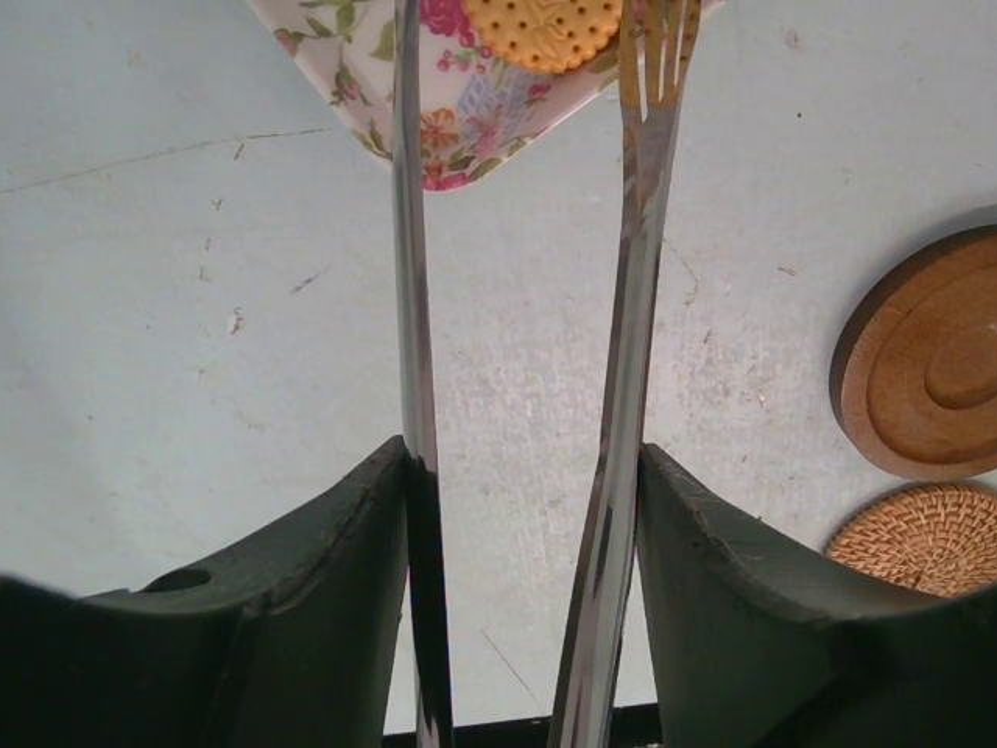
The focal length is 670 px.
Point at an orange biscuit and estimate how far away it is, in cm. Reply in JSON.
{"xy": [544, 35], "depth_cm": 19.4}
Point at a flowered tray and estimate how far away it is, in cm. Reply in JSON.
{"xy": [493, 105], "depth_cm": 20.9}
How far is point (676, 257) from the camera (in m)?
0.24
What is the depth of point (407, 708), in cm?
35.2
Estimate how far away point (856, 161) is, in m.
0.23
